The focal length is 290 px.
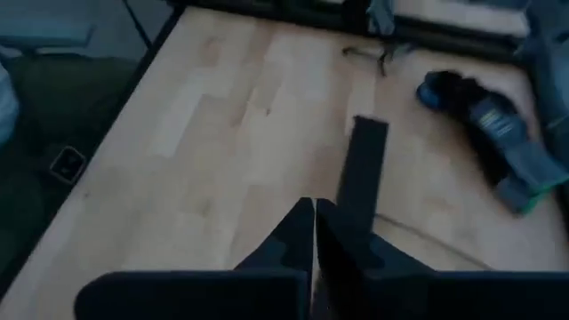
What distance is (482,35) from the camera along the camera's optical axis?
2.057 feet

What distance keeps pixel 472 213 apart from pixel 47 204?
63.2cm

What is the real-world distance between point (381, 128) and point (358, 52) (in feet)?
0.763

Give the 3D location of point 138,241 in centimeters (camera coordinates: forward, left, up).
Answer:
(39.2, 20.2, -11.0)

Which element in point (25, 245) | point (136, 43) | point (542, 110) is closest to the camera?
point (25, 245)

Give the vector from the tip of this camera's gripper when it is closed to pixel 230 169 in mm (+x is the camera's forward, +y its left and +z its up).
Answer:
(346, 98, 5)

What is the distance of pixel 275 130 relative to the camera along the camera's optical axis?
497 mm

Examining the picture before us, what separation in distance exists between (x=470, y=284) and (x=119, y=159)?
19.81 inches

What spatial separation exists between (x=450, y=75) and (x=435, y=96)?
4.2 cm

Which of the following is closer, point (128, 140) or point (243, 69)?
point (128, 140)

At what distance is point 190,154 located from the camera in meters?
0.464

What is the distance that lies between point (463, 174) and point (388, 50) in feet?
0.949

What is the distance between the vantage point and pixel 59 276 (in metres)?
0.365

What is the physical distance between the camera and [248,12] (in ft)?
2.090

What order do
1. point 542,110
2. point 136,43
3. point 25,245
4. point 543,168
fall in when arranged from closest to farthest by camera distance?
point 25,245, point 543,168, point 542,110, point 136,43

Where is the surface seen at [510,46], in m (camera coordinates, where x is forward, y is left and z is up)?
(0.615, -0.482, 0.245)

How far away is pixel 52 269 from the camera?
36.8 cm

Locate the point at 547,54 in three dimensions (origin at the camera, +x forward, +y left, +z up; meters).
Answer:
(0.572, -0.521, 0.212)

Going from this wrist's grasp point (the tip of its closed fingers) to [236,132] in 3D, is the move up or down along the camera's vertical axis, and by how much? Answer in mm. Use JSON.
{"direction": "up", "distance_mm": 67}

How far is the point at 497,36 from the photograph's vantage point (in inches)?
24.59

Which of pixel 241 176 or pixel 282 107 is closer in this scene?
pixel 241 176

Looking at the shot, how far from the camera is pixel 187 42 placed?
1.933 feet

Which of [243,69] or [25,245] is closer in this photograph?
[25,245]

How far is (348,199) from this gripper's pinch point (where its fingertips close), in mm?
300

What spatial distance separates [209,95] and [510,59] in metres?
0.625

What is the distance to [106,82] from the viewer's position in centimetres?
55.4

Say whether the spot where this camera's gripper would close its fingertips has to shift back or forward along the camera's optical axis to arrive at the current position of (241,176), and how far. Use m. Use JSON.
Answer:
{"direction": "forward", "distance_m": 0.341}
